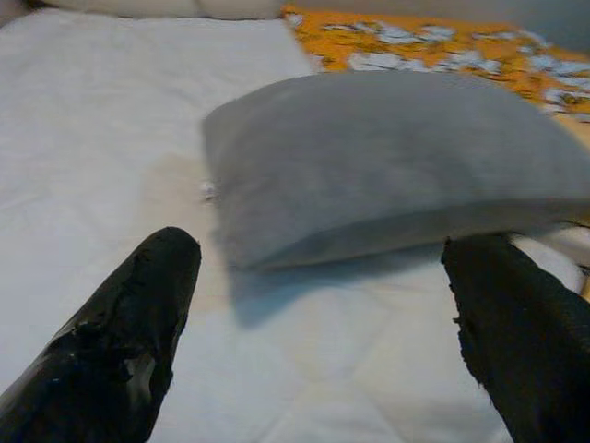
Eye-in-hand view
[request] Can you measure the point at (527,78) to the point at (254,264)?
(1) 882 millimeters
(2) 476 millimeters
[reply] (1) 882 millimeters
[request] Is it more than 100 millimeters from the camera to the point at (535,341)?
(1) Yes
(2) No
[reply] (2) No
[request] Can you tell how far the point at (528,394) is from the camera?
(1) 68 millimeters
(2) 110 millimeters
[reply] (1) 68 millimeters
[request] Figure out the depth difference between the point at (66,272) and the closer point at (254,264)
(1) 60 millimeters
(2) 105 millimeters
[reply] (1) 60 millimeters
[request] Please report the distance between the lens and the point at (373,281).
(1) 221 millimeters
(2) 351 millimeters
(3) 558 millimeters
[reply] (2) 351 millimeters
